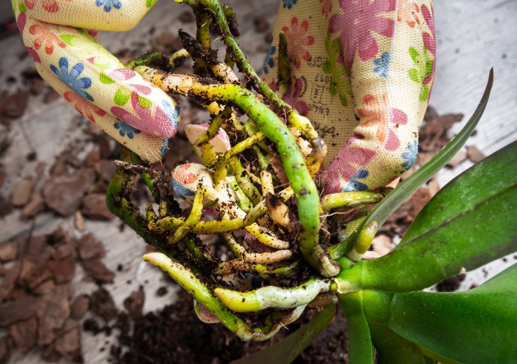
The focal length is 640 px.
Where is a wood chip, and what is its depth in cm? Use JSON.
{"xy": [67, 191], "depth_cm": 40.4}
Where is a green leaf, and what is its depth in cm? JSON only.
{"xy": [420, 174], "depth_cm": 22.7}
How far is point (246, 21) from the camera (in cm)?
45.4
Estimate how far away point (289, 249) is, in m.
0.231
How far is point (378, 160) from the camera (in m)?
0.242
